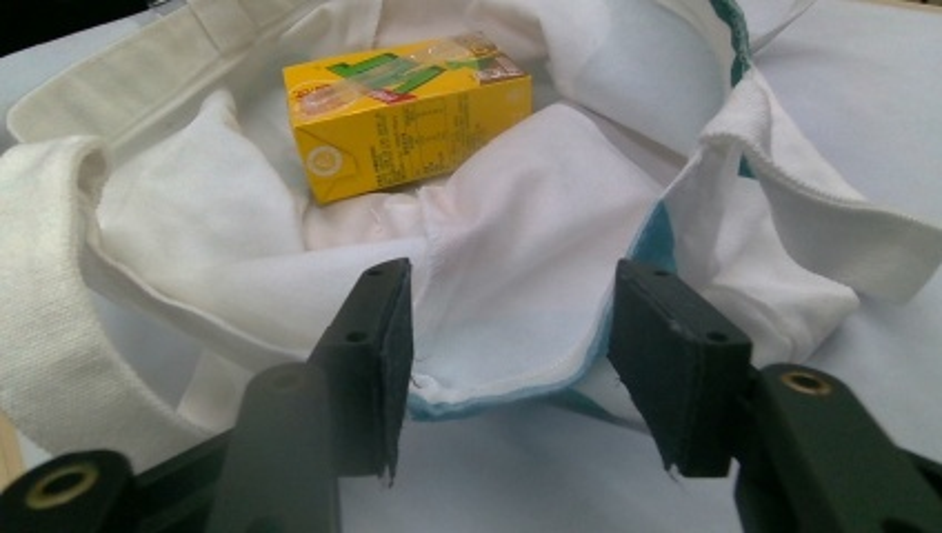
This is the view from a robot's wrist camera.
Q: What is the real-world size of the yellow carton at its longest?
A. 10 centimetres
B. 15 centimetres
C. 5 centimetres
D. 7 centimetres
A: A. 10 centimetres
Q: Find the real distance, not the image one, between the bag @ (658, 169) and the yellow carton @ (396, 109).
A. 11 centimetres
B. 17 centimetres
C. 25 centimetres
A: A. 11 centimetres
